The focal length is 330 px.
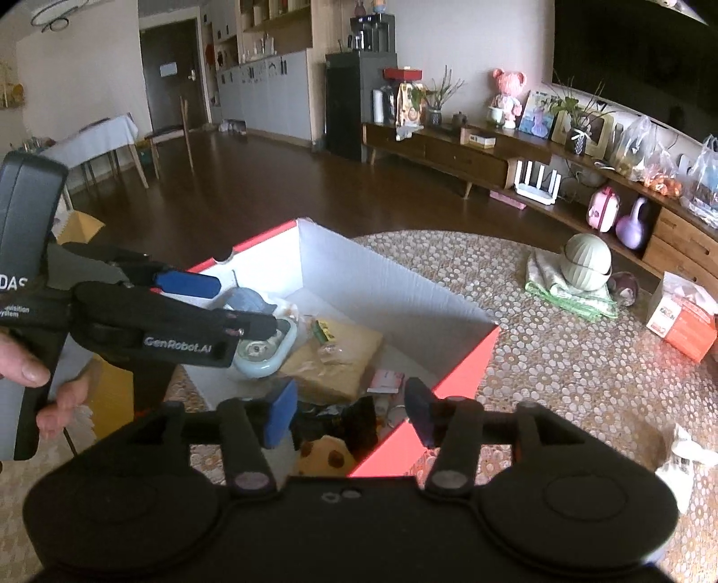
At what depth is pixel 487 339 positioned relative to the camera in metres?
0.247

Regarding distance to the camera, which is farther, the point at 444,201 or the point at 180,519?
the point at 444,201

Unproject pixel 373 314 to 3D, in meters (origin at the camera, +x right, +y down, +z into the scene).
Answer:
(0.023, 0.008, 0.383)

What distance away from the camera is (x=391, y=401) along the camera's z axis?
310 millimetres

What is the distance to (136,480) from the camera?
0.159 ft

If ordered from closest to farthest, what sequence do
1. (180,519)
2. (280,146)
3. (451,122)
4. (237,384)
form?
(180,519) → (237,384) → (451,122) → (280,146)

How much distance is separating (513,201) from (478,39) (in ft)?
3.604

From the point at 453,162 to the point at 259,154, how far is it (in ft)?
6.516

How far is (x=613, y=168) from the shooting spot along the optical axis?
1124 mm

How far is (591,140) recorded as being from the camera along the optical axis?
1265 millimetres

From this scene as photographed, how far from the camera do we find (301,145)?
9.785 feet

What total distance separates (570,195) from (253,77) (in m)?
3.446

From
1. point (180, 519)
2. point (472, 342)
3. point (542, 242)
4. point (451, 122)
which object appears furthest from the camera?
point (451, 122)

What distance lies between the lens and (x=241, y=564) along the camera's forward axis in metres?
0.035

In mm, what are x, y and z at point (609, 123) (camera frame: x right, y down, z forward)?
(1341, -959, 1158)

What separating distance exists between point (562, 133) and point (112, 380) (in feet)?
7.251

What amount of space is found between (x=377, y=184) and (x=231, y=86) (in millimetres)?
3111

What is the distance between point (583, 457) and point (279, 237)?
0.393m

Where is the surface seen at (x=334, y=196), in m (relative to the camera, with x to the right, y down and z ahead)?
(-0.116, -0.691, 2.011)

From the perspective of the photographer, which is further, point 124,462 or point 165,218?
point 165,218

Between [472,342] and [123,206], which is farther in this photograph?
[123,206]

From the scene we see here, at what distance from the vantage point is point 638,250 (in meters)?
1.155

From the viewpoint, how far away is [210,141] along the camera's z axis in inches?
147.24
